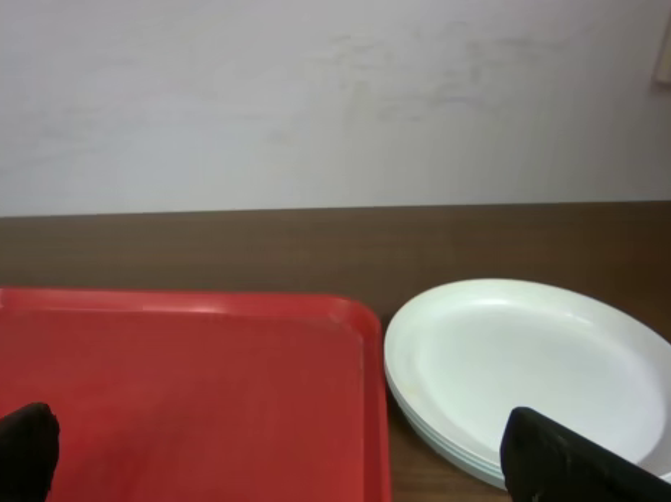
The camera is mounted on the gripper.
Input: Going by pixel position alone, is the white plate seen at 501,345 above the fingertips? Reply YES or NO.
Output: YES.
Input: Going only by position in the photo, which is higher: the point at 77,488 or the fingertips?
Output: The fingertips are higher in the photo.
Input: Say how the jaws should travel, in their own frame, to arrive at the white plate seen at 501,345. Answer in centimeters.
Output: In the end effector's own frame, reaching the white plate seen at 501,345 takes a move of 16.7 cm right, 13.4 cm down and 22.1 cm forward.
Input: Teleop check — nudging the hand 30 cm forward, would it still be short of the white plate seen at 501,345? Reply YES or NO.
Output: NO.
